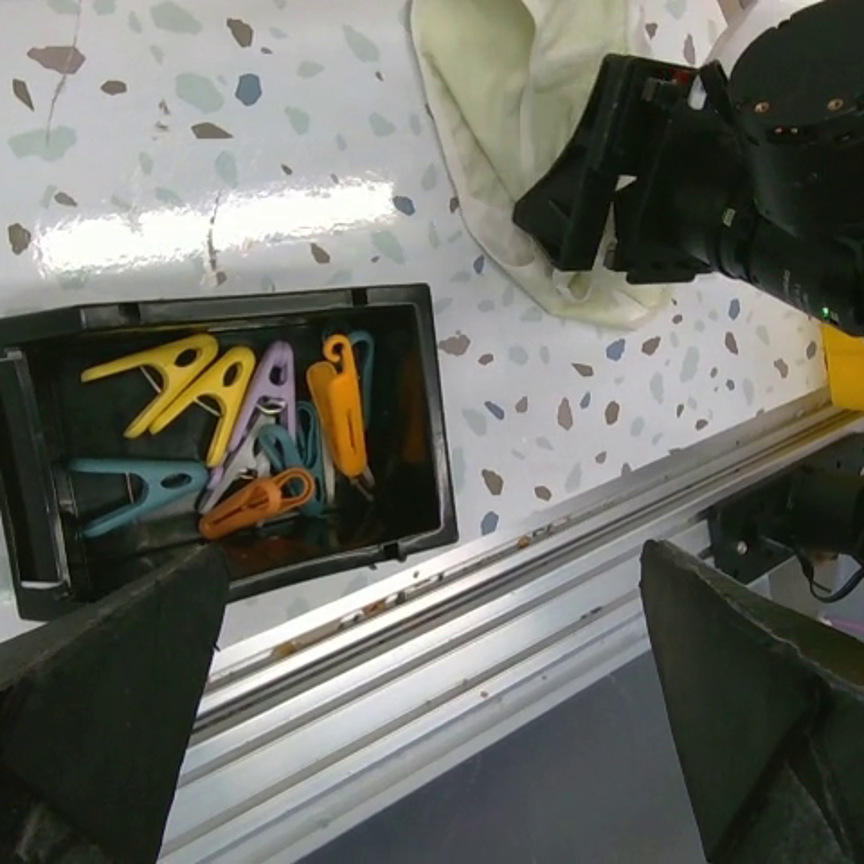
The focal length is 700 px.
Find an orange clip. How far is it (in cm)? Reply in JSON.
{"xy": [332, 386], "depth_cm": 32.7}
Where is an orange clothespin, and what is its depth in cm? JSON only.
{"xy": [265, 499], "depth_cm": 32.2}
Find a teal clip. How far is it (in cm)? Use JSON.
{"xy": [168, 481], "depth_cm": 32.4}
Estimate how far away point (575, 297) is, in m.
0.44
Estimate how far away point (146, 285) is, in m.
0.32
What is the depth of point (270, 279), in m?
0.35
